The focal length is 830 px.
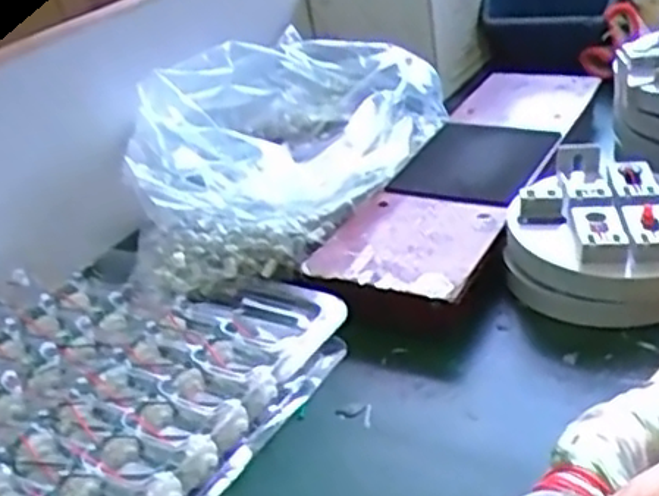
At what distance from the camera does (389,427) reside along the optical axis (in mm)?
352

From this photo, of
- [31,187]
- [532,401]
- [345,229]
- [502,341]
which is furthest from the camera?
[31,187]

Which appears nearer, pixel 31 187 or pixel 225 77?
pixel 225 77

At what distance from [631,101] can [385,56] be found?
0.18 meters

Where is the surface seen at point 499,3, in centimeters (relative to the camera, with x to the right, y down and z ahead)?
(14.5, -20.8, 70.6)

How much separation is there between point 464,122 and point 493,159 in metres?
0.07

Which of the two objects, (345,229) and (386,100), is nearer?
(345,229)

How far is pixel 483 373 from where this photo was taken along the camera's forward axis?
1.226 feet

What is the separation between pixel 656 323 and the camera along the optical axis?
37.8cm

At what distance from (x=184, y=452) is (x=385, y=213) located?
7.46 inches

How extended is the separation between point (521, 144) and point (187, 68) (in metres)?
0.21

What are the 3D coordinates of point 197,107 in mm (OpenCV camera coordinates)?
(-85, -90, 537)

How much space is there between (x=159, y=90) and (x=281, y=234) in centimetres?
11.7

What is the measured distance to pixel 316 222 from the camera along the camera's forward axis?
1.506 feet

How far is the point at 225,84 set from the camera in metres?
0.55

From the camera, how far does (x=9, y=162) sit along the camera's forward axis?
0.57 metres

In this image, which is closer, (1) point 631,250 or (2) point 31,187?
(1) point 631,250

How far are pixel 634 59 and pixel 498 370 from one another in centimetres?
22.2

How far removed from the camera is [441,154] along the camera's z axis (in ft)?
1.71

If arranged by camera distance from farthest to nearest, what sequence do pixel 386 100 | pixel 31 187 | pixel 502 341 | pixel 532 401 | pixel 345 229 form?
pixel 31 187 → pixel 386 100 → pixel 345 229 → pixel 502 341 → pixel 532 401

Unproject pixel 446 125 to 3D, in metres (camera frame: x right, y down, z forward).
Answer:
(0.079, -0.083, 0.560)

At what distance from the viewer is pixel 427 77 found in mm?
577

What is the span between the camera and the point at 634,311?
0.37 m
